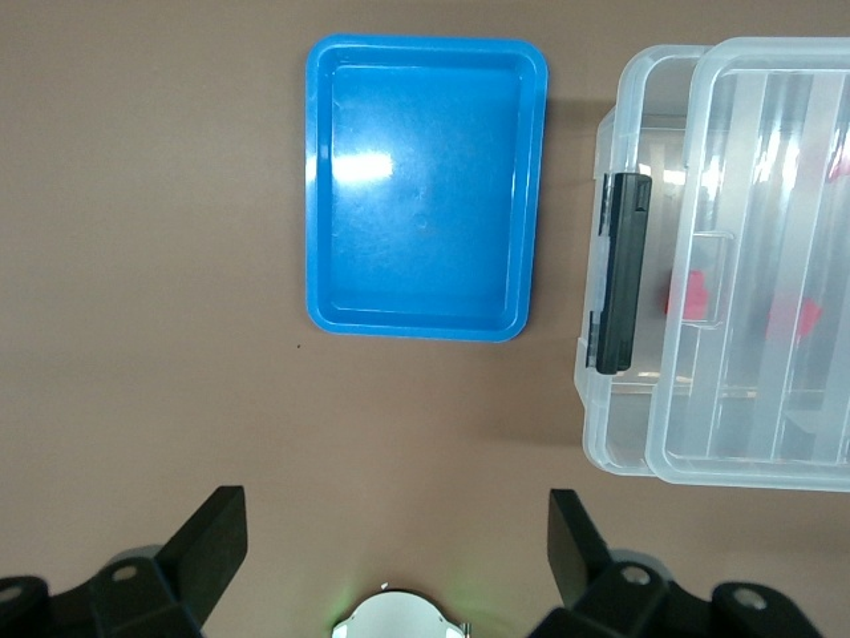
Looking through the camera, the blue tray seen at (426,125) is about 23.2 inches away.
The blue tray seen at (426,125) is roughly 10.3 inches across.
